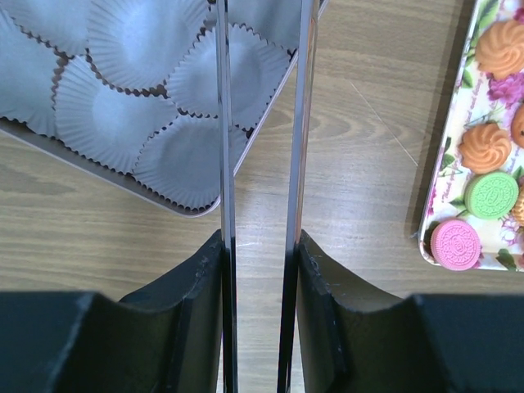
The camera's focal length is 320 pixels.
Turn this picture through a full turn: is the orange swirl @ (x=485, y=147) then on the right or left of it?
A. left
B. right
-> B. right
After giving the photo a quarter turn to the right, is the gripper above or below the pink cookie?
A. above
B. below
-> A. above
